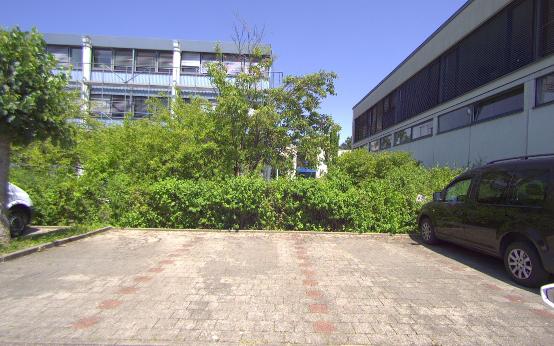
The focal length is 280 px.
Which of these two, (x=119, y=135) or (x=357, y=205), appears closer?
(x=357, y=205)

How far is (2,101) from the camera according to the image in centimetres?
464

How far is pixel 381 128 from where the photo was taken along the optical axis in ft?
75.7

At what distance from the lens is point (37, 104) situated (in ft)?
16.7

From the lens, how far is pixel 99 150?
9.68 m

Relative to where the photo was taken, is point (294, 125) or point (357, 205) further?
point (294, 125)

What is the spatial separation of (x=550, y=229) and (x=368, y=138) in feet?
77.1

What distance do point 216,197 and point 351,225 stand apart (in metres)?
3.84

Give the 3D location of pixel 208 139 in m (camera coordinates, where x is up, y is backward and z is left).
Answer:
(1.12, -9.36, 2.34)

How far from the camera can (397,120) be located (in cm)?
2069

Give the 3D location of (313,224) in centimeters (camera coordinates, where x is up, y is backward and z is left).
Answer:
(-140, -839, -102)

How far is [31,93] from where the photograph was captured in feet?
14.9

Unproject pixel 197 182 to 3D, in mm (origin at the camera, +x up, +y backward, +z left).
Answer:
(-183, -7848, 2253)

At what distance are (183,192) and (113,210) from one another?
1958mm

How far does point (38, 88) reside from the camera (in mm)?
5053

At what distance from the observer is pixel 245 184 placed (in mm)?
7852

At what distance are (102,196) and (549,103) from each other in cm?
1381

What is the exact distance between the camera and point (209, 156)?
32.4ft

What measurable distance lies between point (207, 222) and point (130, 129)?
5.18 meters

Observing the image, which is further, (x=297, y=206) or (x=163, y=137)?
(x=163, y=137)

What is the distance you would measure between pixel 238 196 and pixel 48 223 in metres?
5.35
